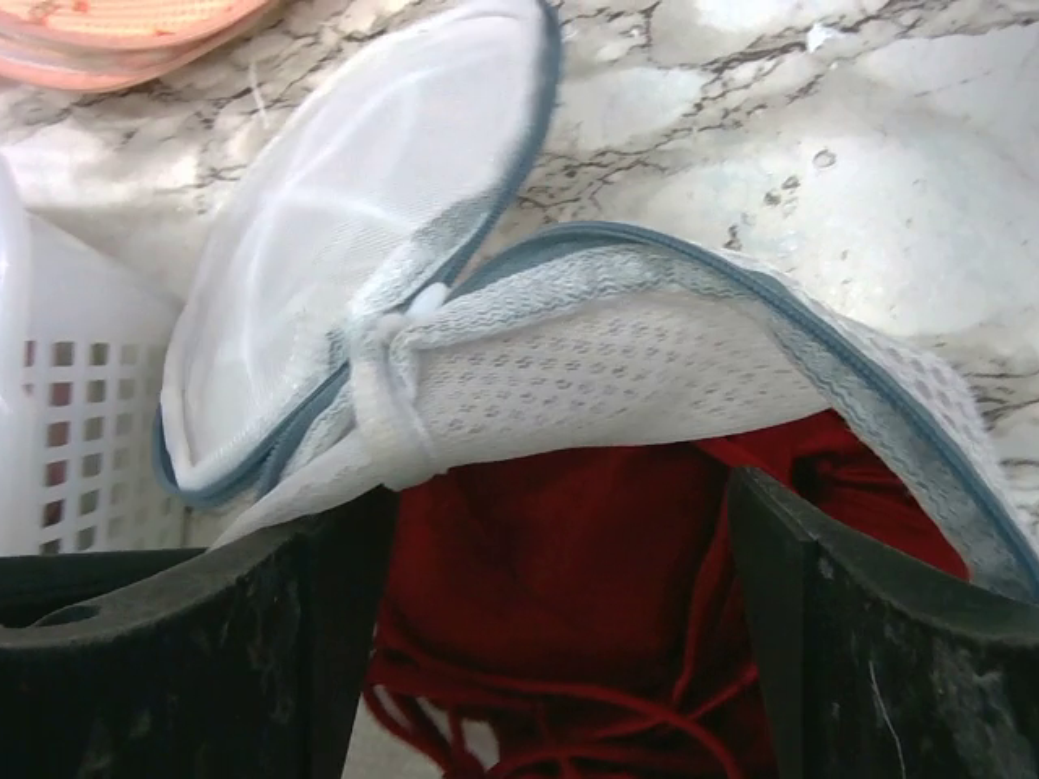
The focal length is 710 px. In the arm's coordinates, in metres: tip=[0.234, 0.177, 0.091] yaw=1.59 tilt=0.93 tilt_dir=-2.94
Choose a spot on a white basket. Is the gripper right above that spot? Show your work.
White basket: at (65, 320)
Where the gripper would land: (611, 462)
Gap right in the picture ≈ -0.123 m
Gap up in the picture ≈ 0.037 m
Picture right, in the arm's axes = (cos(yaw), sin(yaw)) = (cos(1.59), sin(1.59)) = (-0.019, 1.000)
Picture up, in the arm's axes = (-sin(yaw), cos(yaw)) = (-1.000, -0.019)
Move = gap right × picture right + gap up × picture up = -0.123 × (-0.019, 1.000) + 0.037 × (-1.000, -0.019) = (-0.035, -0.124) m
Target = tip + move = (0.234, 0.177) + (-0.035, -0.124) = (0.199, 0.053) m
Length of the move = √((-0.035)² + (-0.124)²) = 0.129 m
Lined up (within 0.02 m)? 0.129 ≥ 0.02, so no
